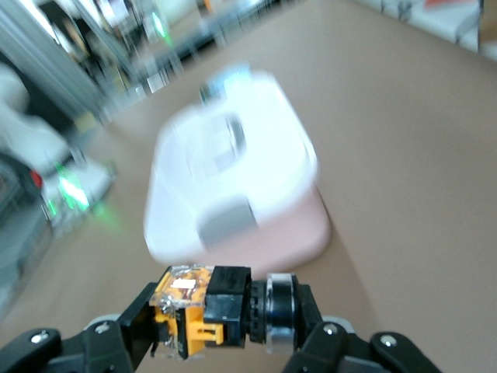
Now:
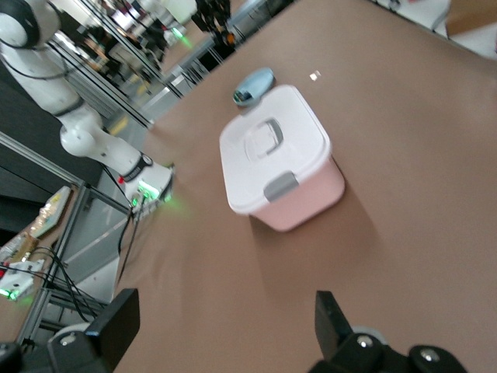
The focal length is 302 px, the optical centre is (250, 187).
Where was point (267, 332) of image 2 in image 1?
out of view
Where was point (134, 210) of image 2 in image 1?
[54, 222]
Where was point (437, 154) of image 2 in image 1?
[476, 202]
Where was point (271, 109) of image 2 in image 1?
[238, 108]
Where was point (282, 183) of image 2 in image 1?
[229, 217]
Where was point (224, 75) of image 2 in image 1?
[200, 75]
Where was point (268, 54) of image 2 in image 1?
[251, 57]
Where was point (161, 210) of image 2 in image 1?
[87, 227]
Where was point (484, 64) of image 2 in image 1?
out of view
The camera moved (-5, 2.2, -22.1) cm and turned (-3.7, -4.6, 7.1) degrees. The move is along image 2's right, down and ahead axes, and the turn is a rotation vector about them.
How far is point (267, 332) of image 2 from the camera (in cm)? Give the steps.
Same point in image 1: out of view, so can't triangulate
Depth by eye ≈ 56.9 cm
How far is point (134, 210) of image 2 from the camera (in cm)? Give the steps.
Same point in image 1: (54, 222)
Lens distortion: small
Corrected for the turn = (54, 222) rotated by (3.7, 4.6, -7.1) degrees = (92, 222)
Shift in x = 92 - 134 = -42 px
Pixels from centre = 92 - 250 = -158 px
Depth = (focal length * move right - pixels from centre * move ahead) / shift = (302 * (-5) - (-158) * (-22.1)) / (-42) = (-1510 - 3491.8) / (-42) = -5001.8 / (-42) = 119.1 cm
